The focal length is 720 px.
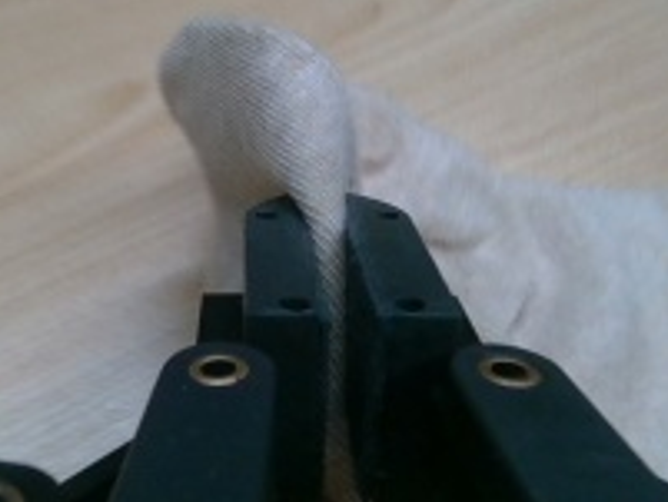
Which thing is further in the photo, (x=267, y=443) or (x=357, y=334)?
(x=357, y=334)

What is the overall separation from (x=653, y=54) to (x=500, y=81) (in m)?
0.057

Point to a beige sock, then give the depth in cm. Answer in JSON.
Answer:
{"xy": [609, 267], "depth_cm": 18.4}

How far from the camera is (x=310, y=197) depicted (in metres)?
0.102

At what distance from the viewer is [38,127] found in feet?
0.590

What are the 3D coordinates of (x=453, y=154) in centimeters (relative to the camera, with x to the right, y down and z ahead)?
(3.0, -2.5, 19.1)

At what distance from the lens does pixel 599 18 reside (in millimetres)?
247

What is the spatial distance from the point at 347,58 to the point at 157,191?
7.5 cm

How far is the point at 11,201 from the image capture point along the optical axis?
0.165 metres

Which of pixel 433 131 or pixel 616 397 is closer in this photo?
pixel 616 397

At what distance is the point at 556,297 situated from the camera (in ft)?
0.579

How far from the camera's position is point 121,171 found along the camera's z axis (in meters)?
0.176

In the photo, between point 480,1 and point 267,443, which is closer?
point 267,443

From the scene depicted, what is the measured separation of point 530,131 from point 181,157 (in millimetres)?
98

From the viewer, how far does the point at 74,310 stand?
0.498 feet

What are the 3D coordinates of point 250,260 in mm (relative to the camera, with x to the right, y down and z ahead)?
(-10, 1, 87)

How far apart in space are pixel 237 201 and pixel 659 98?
0.156 m

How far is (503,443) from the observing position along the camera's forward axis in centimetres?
6.3
